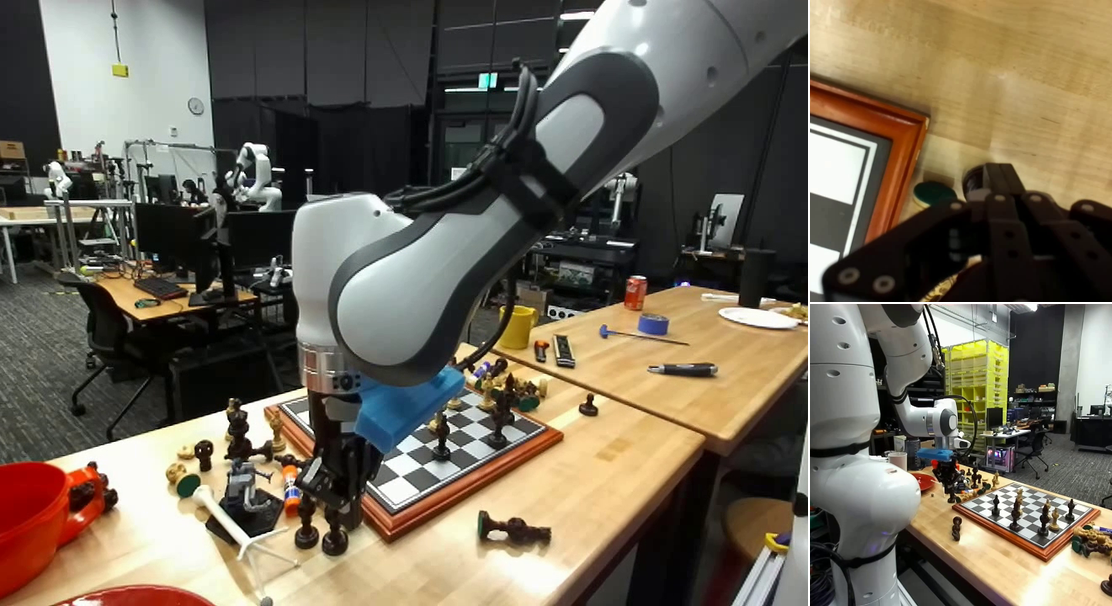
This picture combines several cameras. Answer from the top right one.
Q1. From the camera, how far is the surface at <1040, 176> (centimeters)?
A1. 21.6

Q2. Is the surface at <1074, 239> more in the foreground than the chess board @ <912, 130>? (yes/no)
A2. Yes

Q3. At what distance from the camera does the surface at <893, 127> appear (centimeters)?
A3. 18.5

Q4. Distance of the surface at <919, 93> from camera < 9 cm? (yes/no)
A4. No

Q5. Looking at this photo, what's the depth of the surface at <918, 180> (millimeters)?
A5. 214

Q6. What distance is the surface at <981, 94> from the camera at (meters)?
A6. 0.198

